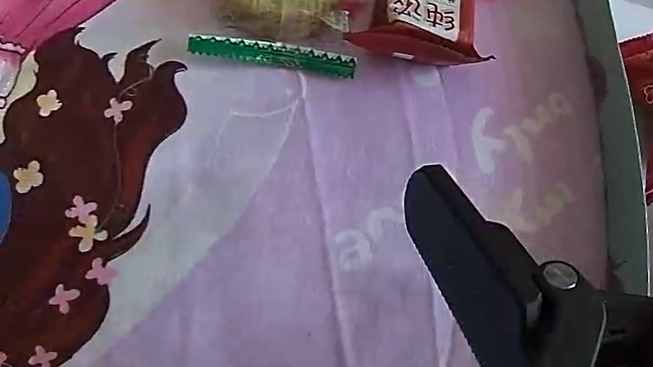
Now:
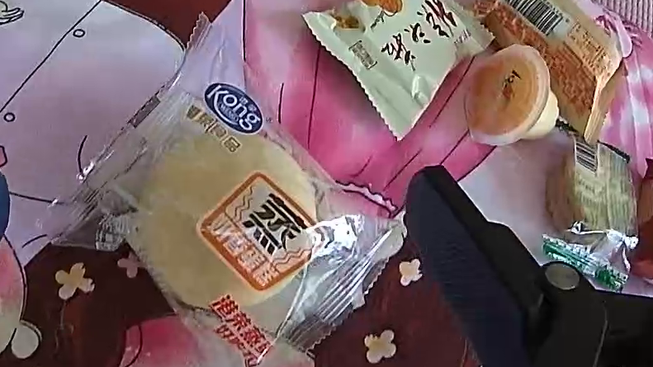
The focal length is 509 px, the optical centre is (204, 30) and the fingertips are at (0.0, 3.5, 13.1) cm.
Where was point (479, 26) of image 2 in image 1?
out of view
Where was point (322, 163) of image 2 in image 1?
out of view
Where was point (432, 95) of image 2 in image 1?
out of view
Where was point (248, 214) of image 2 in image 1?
out of view
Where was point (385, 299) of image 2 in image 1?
[25, 132]
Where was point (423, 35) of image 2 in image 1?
out of view
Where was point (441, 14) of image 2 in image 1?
out of view
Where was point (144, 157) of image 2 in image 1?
out of view
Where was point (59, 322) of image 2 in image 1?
out of view
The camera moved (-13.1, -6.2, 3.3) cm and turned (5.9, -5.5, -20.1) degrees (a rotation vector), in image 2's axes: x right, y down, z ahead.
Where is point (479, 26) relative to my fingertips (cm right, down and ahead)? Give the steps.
In image 1: out of view, so can't triangulate
Depth by eye: about 23.1 cm
Right of the camera: about 13.9 cm
Down from the camera: about -0.2 cm
From the fingertips = (right, down, depth) - fingertips = (13.9, -0.2, 23.1) - (0.0, 3.5, 13.1) = (13.9, -3.7, 10.0) cm
Between the fingers? no
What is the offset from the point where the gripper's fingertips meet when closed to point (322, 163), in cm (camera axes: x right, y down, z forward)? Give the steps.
In image 1: out of view, so can't triangulate
Depth by eye: about 18.7 cm
Right of the camera: about 4.5 cm
Down from the camera: about 5.1 cm
From the fingertips = (right, down, depth) - fingertips = (4.5, 5.1, 18.7) - (0.0, 3.5, 13.1) = (4.5, 1.6, 5.6) cm
Between the fingers? no
